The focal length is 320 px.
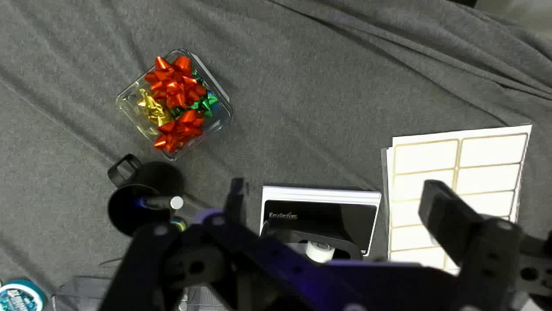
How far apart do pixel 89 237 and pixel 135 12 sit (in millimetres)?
380

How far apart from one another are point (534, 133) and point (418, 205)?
212 mm

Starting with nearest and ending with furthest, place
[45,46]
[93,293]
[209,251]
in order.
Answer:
[209,251]
[45,46]
[93,293]

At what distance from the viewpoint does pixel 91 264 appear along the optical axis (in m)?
0.579

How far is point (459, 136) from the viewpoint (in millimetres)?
513

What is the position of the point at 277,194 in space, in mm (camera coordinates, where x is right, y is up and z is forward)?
(2, -64, 532)

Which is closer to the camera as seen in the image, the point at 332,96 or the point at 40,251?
the point at 332,96

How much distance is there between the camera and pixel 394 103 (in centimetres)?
49.1

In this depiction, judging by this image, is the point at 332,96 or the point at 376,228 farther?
the point at 376,228

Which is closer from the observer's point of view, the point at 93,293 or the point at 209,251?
the point at 209,251

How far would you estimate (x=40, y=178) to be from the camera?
516 millimetres

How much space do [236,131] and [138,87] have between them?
0.154 m

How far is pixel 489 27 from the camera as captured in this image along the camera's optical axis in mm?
454

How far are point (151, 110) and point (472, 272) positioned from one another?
0.455m

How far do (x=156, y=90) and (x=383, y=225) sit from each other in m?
0.430

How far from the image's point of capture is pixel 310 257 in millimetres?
495

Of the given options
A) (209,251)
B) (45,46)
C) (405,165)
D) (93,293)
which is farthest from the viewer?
(93,293)

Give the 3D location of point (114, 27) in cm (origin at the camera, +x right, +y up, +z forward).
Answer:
(-21.9, 17.3, 44.0)

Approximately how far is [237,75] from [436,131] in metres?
0.322

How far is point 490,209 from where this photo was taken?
1.851 feet

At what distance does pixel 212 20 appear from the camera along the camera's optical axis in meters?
0.440

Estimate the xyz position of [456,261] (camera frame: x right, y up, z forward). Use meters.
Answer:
(0.074, -0.043, 0.132)

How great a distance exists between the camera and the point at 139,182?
42.5cm
